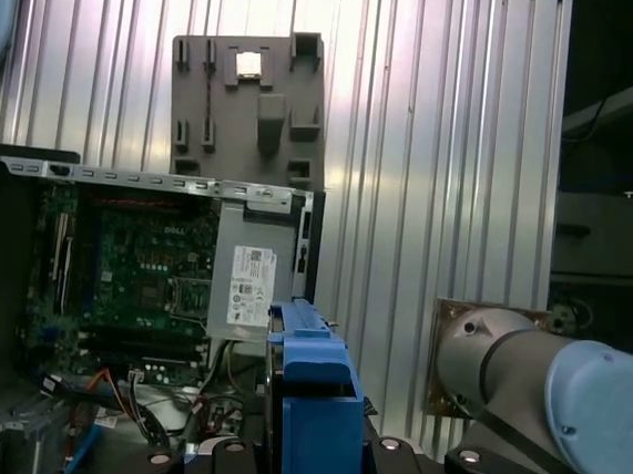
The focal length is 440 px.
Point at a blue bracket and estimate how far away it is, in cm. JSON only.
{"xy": [324, 398], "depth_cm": 12.0}
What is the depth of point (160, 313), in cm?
57.4
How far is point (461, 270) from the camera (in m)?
0.607
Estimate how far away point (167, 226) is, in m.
0.579
